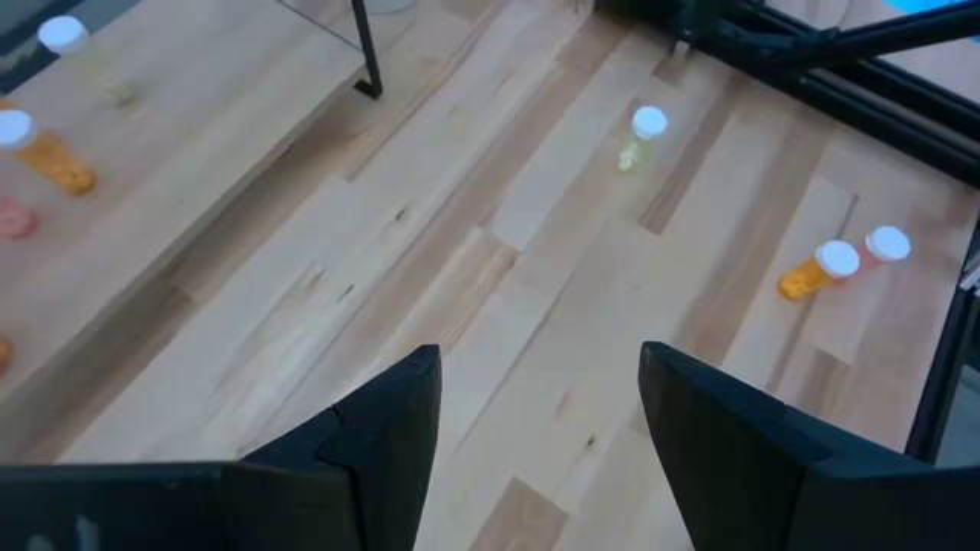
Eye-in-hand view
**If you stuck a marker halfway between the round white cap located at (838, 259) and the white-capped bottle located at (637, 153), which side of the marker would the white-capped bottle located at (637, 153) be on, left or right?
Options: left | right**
left

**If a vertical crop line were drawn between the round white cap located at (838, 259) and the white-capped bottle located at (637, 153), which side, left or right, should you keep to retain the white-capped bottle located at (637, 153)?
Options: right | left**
left

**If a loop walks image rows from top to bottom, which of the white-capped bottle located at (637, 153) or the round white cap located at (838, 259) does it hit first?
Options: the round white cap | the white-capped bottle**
the white-capped bottle

